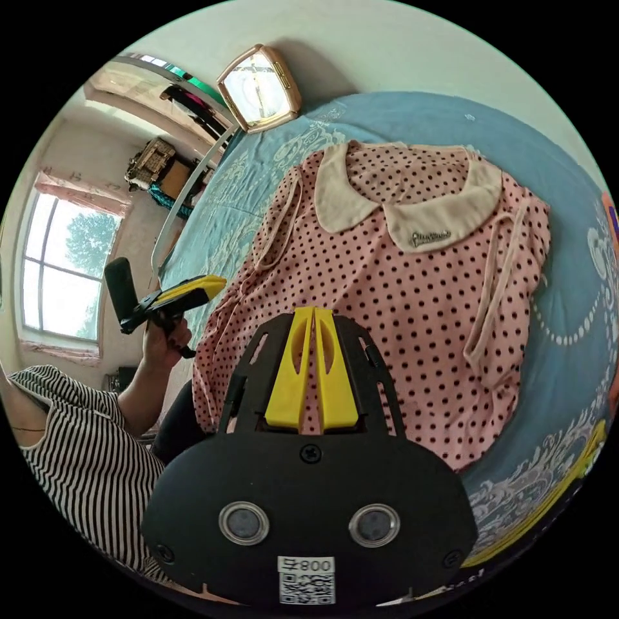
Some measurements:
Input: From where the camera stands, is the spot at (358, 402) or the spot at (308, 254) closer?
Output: the spot at (358, 402)
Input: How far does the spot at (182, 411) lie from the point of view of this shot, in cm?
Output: 41.4 cm
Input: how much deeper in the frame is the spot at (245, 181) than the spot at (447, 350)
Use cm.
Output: 35.4 cm
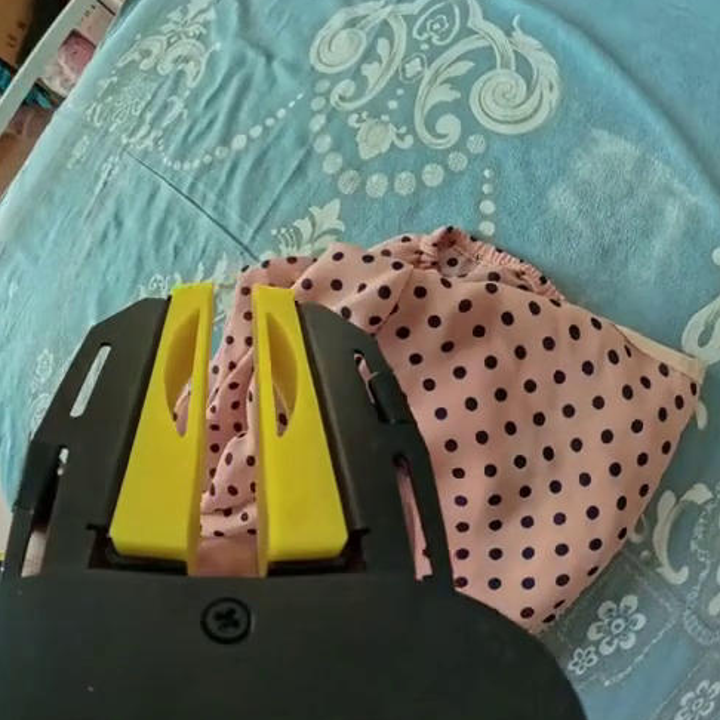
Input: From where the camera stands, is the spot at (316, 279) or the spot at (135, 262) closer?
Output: the spot at (316, 279)
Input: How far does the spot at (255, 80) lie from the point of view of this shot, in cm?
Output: 42.1 cm
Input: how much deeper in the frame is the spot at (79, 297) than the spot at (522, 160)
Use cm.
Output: 14.2 cm
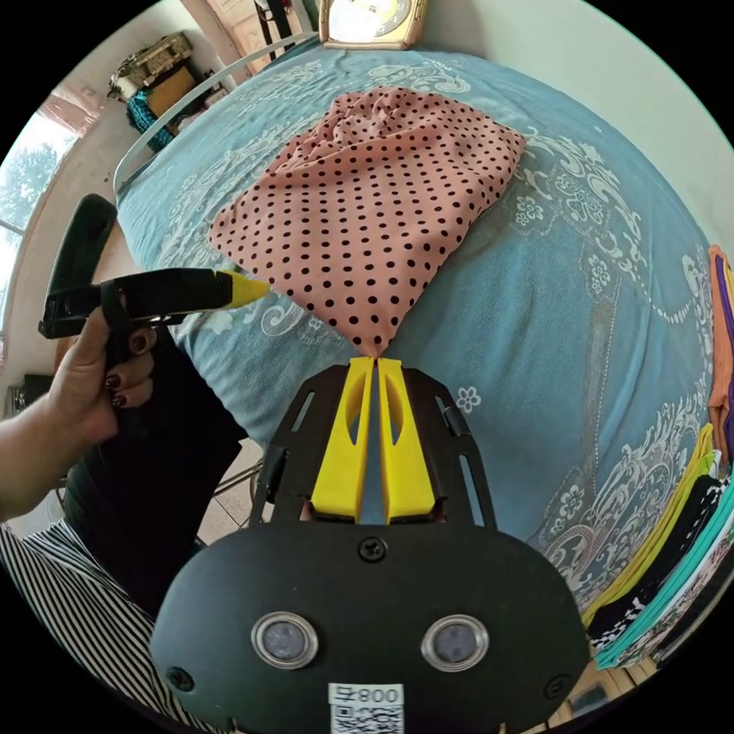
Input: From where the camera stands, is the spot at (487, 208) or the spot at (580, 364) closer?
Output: the spot at (580, 364)
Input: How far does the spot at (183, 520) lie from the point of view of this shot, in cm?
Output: 25.5 cm
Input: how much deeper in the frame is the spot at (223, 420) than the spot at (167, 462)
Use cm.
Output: 13.2 cm
